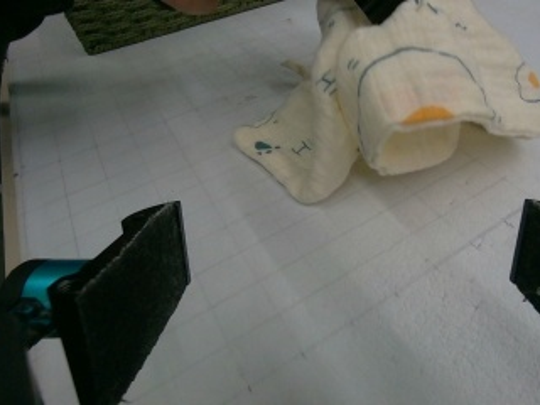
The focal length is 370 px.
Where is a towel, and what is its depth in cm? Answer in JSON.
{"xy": [421, 73], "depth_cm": 16.2}
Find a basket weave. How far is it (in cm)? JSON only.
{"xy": [112, 24], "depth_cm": 33.8}
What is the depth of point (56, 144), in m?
0.254
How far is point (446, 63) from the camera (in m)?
0.168
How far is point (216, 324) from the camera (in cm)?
15.6
